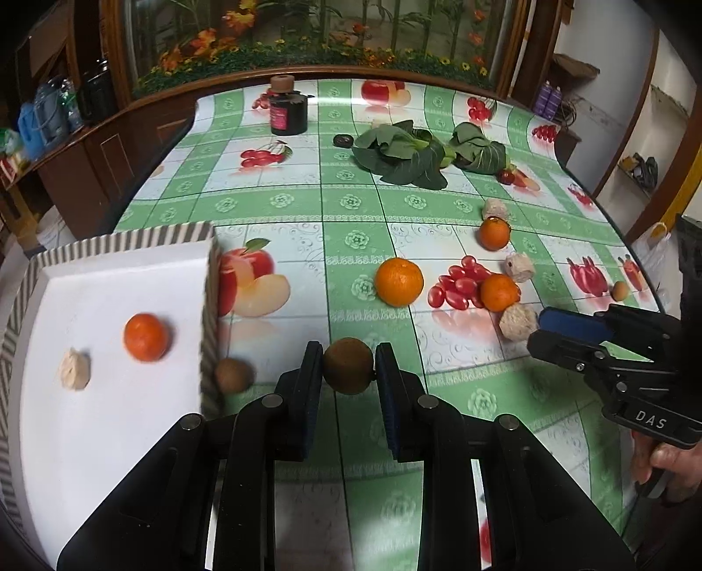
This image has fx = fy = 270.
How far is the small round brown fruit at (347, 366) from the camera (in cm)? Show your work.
Real size ≈ 2.5 cm
Endpoints: (347, 337), (348, 394)
Size in pixels = √((348 − 347)² + (394 − 337)²) = 57 px
Distance from the camera = focal length × real size / size in pixels = 270 × 2.5 / 57 = 11.8 cm
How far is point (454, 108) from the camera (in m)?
0.412
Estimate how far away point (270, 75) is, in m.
0.797
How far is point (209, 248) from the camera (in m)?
0.165
